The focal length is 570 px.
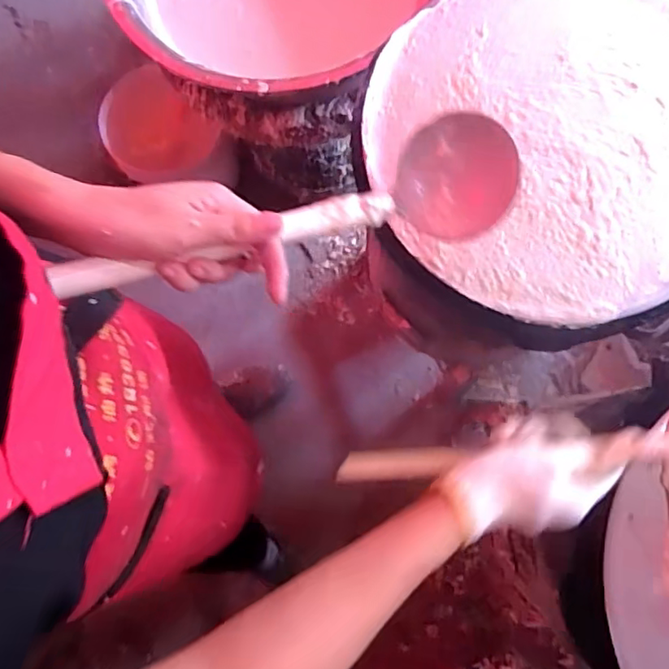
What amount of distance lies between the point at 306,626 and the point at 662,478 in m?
0.320

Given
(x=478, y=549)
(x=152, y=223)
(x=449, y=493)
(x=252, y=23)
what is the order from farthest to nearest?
(x=478, y=549), (x=252, y=23), (x=449, y=493), (x=152, y=223)

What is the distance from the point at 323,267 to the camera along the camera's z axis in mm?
1389

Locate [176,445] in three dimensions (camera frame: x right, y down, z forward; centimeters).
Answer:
(-15.0, 10.4, 56.6)

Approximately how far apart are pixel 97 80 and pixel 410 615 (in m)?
1.507

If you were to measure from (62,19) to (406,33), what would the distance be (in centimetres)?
133.9

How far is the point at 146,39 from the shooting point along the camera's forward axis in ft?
2.461

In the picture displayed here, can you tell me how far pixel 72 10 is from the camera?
148.1cm

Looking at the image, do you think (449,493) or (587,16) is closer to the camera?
(449,493)

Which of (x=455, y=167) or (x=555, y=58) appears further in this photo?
(x=555, y=58)

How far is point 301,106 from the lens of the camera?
0.826 meters

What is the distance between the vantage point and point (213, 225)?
1.133 ft

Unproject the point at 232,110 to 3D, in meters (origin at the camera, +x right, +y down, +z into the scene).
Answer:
(-0.154, -0.346, 0.849)

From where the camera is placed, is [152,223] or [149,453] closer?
[152,223]

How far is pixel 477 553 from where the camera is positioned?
1267 millimetres

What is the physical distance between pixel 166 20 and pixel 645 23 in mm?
697

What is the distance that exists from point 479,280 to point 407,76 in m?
0.226

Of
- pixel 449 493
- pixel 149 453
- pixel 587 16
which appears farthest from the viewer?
pixel 587 16

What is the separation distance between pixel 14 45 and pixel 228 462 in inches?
56.48

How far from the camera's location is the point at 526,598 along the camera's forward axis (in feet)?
3.071

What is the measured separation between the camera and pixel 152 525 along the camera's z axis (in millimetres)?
537

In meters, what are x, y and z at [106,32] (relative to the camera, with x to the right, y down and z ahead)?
(-0.588, -0.789, 1.440)

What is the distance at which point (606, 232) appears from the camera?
51.4cm
